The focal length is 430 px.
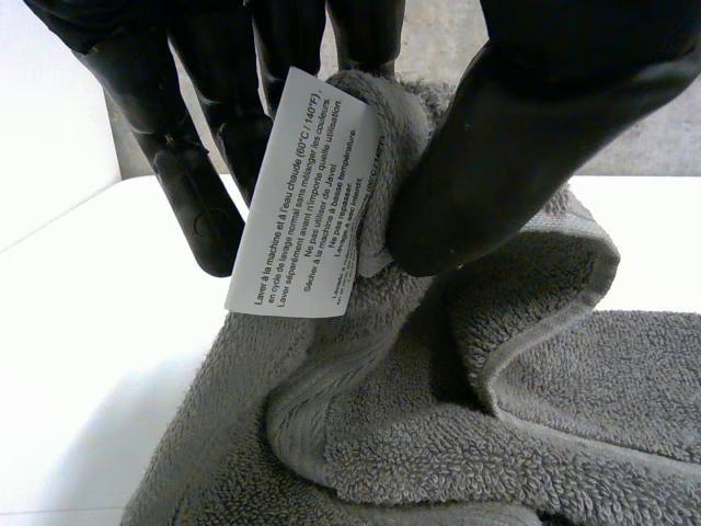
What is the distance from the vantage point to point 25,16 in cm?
45.1

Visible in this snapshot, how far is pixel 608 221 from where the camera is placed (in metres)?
0.512

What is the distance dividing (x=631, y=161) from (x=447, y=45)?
14.03 inches

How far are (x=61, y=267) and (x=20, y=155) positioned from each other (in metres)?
0.158

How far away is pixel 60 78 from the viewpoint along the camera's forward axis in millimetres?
498

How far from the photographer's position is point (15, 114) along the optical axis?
0.438 m

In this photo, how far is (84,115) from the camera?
53.9 centimetres

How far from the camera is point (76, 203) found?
1.723 feet

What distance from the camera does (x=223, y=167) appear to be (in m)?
0.636

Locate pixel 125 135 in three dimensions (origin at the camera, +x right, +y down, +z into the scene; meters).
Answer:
(-0.320, -0.186, 0.605)

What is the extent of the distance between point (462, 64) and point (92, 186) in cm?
52.8

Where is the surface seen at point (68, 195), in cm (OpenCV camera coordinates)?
(-34.1, -8.6, 51.3)

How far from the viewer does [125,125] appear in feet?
1.968

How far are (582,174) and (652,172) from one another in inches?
4.66

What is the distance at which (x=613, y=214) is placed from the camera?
53.6 cm

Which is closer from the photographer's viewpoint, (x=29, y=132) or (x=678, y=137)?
(x=29, y=132)

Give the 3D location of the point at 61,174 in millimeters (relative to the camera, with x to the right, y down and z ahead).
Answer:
(-341, -108, 501)

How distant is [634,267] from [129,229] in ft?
1.675

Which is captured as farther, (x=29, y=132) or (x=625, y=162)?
(x=625, y=162)

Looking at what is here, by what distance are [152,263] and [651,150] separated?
2.427 ft
